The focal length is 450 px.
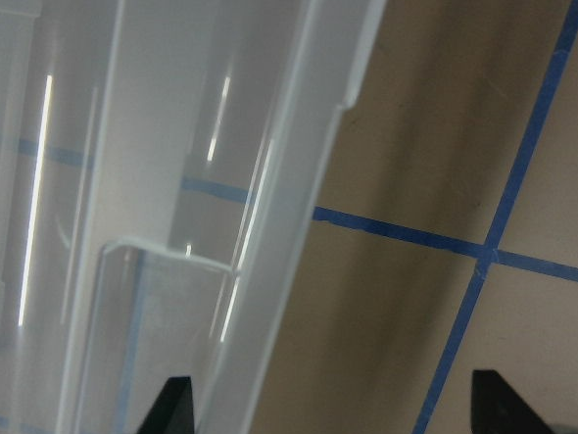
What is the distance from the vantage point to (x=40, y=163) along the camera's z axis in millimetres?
317

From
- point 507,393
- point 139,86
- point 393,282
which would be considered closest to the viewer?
point 507,393

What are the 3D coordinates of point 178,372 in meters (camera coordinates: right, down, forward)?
(-0.086, 0.122, 0.357)

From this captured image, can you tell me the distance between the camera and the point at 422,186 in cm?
30.4

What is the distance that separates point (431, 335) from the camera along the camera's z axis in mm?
335

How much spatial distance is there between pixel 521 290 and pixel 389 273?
0.312 ft

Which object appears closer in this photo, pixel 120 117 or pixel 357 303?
pixel 120 117

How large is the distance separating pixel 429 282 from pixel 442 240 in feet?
0.11

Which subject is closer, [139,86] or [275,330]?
[139,86]

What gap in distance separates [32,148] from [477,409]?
0.31m

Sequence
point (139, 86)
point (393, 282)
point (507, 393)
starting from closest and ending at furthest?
point (507, 393) < point (139, 86) < point (393, 282)

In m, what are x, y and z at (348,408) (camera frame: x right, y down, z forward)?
(0.047, 0.152, 0.358)

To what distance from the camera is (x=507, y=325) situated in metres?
0.33

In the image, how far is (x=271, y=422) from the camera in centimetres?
36.7

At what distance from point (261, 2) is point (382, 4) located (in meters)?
0.07

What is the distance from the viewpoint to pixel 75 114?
307 millimetres

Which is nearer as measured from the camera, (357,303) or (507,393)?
(507,393)

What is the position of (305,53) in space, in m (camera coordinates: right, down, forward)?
(0.010, -0.103, 0.286)

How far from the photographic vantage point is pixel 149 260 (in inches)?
13.11

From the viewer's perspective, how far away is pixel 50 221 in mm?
330

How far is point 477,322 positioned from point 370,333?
7.8 cm

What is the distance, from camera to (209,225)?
32.3 centimetres

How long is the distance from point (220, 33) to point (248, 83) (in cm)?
3.4
